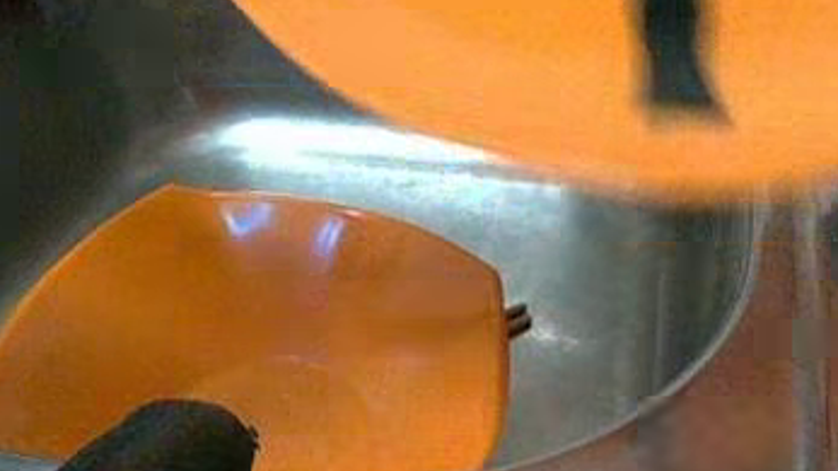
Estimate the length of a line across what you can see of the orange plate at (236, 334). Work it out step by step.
Actual span ≈ 18.9 cm
Opposite edges: (15, 310), (505, 365)
Apparent span = √((505 − 15)² + (365 − 310)²) = 493 px
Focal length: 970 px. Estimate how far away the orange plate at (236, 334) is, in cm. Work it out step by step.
Depth = focal length × actual span / apparent span = 970 × 18.9 / 493 = 37.2 cm
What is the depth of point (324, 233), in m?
0.391
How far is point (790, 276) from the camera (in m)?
0.216
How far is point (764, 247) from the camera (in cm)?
22.1
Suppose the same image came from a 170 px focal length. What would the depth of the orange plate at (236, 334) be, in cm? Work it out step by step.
Depth = focal length × actual span / apparent span = 170 × 18.9 / 493 = 6.5 cm
